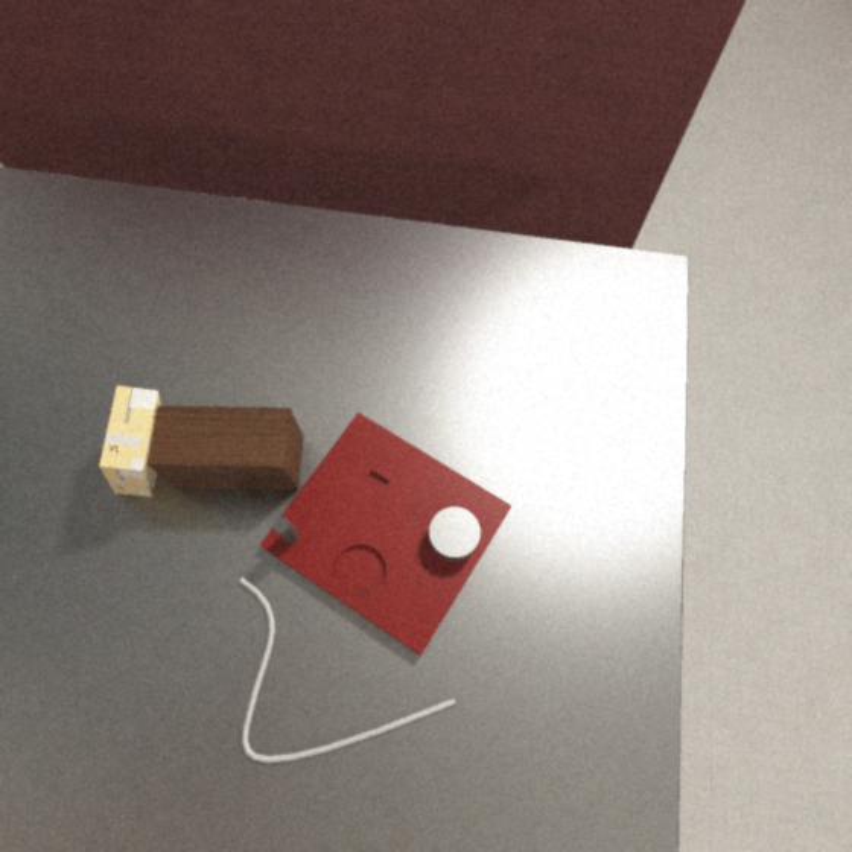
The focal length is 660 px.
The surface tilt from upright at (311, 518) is 90 deg.
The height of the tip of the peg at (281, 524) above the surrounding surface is 1.5 in.
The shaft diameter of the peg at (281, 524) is 0.5 in.
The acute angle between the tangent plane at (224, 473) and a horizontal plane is 90 deg.
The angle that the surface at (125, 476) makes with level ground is 90 deg.
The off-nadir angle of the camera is 22 deg.
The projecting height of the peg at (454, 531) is 0.8 in.
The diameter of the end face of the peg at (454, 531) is 1.5 in.
